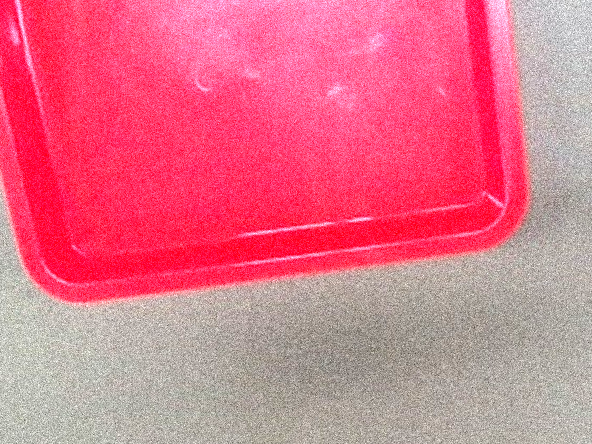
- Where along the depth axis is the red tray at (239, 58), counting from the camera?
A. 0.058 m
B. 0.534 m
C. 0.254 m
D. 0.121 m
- B. 0.534 m
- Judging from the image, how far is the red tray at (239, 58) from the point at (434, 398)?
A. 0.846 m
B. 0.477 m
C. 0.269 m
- C. 0.269 m
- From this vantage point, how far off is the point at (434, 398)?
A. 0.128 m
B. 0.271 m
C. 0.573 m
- C. 0.573 m
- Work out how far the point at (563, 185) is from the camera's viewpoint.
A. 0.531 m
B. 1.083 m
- A. 0.531 m
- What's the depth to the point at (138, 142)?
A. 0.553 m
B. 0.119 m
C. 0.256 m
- A. 0.553 m
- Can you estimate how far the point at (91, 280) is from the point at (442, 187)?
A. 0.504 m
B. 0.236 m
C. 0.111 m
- B. 0.236 m
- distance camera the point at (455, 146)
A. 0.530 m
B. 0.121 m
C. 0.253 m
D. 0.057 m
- A. 0.530 m
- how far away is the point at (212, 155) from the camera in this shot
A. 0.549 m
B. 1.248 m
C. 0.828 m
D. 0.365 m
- A. 0.549 m
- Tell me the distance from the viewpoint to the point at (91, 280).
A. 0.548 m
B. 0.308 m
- A. 0.548 m
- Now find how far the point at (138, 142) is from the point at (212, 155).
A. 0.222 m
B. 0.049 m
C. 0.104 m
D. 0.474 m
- B. 0.049 m
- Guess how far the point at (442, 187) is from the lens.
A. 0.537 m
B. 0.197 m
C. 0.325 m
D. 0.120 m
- A. 0.537 m
